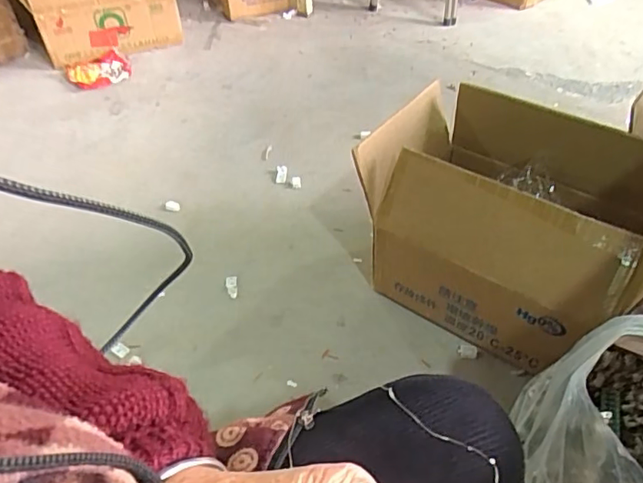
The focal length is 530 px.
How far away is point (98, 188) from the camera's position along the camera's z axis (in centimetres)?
127.6

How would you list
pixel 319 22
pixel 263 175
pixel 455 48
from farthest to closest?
pixel 319 22
pixel 455 48
pixel 263 175

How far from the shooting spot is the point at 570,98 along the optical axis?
4.820ft

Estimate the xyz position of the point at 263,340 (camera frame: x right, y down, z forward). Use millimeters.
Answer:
(-105, 181, 970)

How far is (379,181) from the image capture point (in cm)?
85.9

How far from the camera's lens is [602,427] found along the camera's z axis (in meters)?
0.522

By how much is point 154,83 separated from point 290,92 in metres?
0.417

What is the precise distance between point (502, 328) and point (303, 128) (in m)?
0.801

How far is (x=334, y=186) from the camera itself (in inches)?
48.46

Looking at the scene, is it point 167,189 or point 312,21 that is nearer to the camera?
point 167,189

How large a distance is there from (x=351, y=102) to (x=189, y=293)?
769 mm

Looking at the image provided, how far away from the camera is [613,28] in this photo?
1.714 metres

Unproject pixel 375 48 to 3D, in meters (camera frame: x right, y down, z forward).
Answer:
(0.170, -0.608, 1.660)

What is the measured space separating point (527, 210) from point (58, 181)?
1105 millimetres

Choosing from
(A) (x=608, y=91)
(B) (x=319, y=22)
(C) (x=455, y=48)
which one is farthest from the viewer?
(B) (x=319, y=22)

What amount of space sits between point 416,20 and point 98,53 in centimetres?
105.6

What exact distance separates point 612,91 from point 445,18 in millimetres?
618

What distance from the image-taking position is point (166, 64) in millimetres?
1670

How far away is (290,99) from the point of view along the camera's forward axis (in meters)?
1.492

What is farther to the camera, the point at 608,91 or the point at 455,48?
the point at 455,48

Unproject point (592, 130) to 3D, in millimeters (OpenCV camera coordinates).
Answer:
(429, -175, 819)

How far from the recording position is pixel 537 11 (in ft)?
6.094

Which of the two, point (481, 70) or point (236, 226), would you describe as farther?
point (481, 70)
